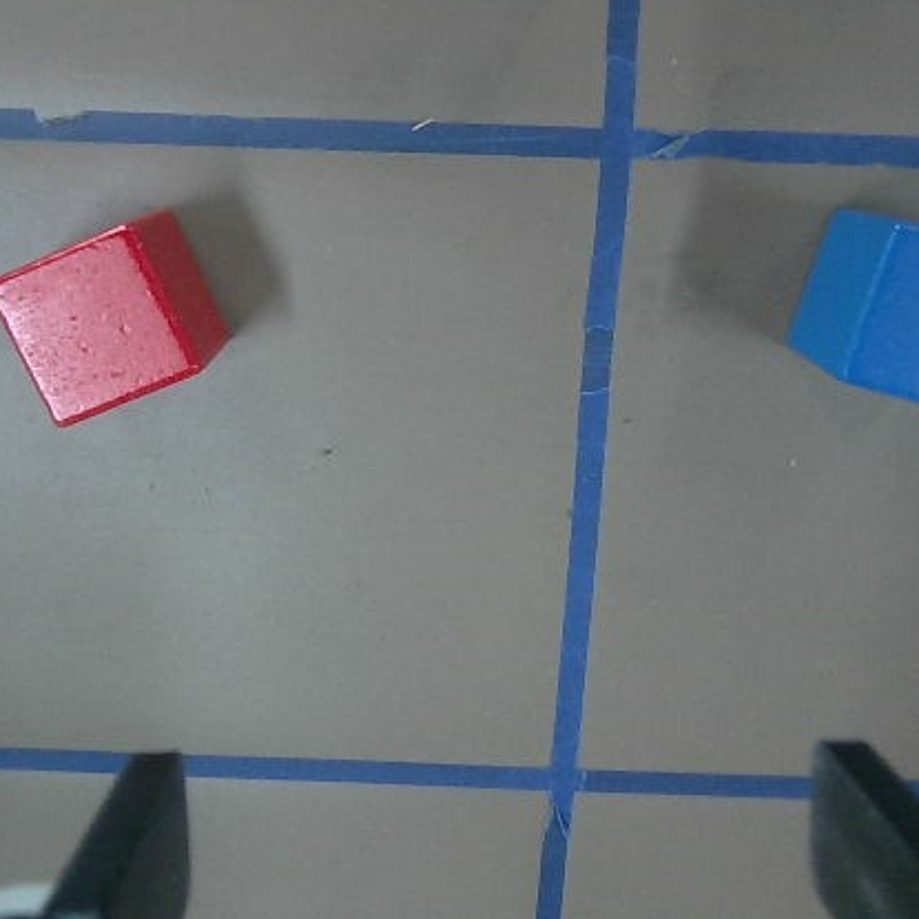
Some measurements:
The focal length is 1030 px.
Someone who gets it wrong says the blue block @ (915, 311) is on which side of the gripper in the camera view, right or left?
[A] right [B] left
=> B
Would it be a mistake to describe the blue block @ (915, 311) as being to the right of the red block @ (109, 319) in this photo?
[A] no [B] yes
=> A
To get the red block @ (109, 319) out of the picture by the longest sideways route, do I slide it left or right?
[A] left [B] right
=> B
